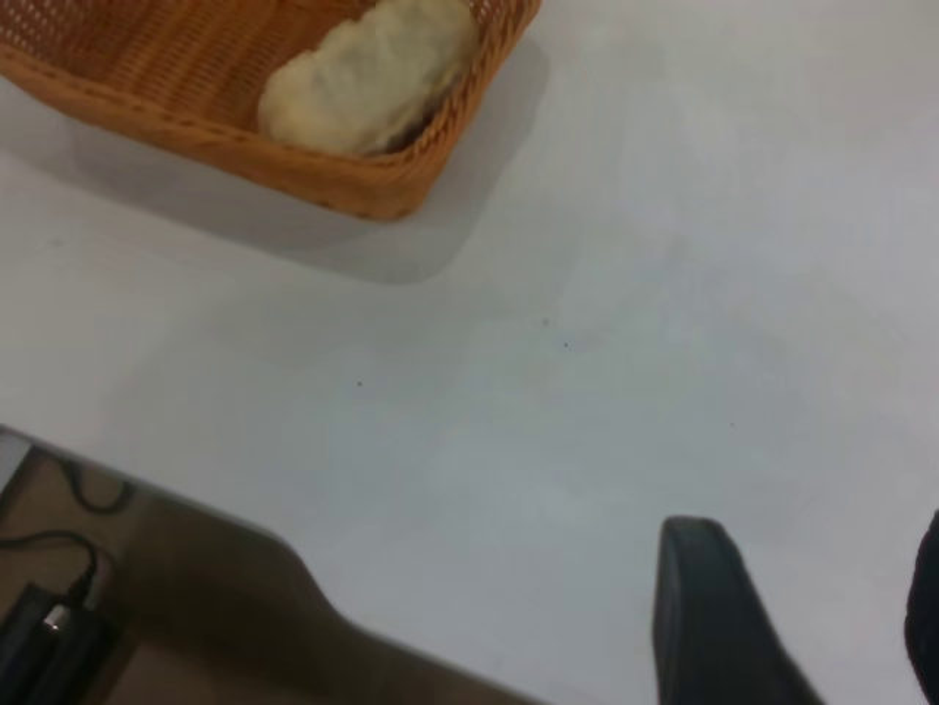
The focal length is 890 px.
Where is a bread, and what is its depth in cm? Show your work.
Pixel: (349, 96)
Edges: (336, 28), (411, 132)
Size in pixels = sqrt((411 - 336)**2 + (132 - 28)**2) = 128 px
Actual size ~ 7.2 cm
Distance from the camera = focal length * actual size / size in pixels = 890 * 7.2 / 128 = 50.1 cm
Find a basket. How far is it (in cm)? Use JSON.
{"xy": [170, 74], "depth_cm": 53.8}
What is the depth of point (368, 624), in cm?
40.9
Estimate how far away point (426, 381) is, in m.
0.463
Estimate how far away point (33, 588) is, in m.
1.173
